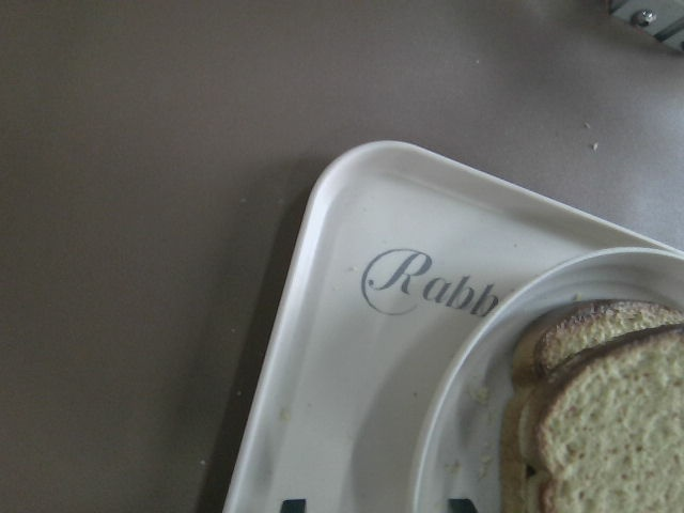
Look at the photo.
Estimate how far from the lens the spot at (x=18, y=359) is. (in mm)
Close to 161mm.
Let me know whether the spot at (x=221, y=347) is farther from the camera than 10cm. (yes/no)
Yes.
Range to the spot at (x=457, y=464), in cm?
It's roughly 17cm from the lens.
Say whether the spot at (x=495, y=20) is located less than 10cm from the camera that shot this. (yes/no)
No.
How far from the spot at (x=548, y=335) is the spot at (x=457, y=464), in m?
Around 0.05m, point to point.
